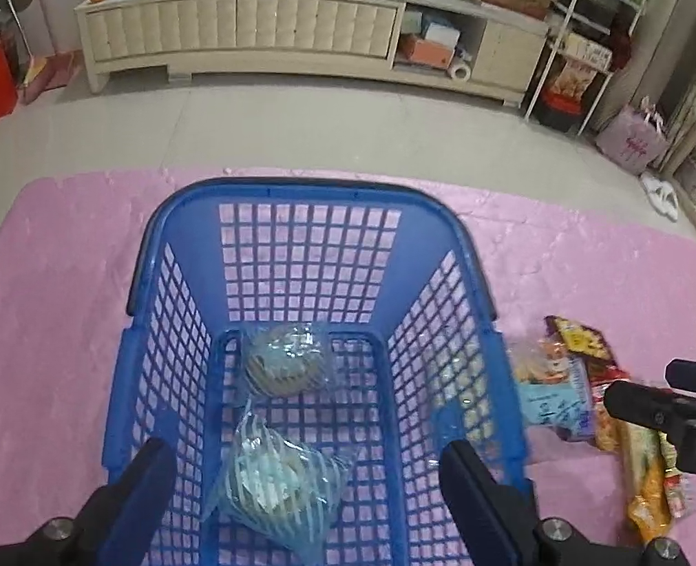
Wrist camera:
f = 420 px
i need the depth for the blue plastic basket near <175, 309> 22.6 cm
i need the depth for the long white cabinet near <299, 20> 124.8 cm
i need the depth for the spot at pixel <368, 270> 29.1 cm
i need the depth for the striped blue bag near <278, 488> 22.1 cm
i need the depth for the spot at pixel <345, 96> 141.4 cm
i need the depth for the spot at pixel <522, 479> 15.7 cm
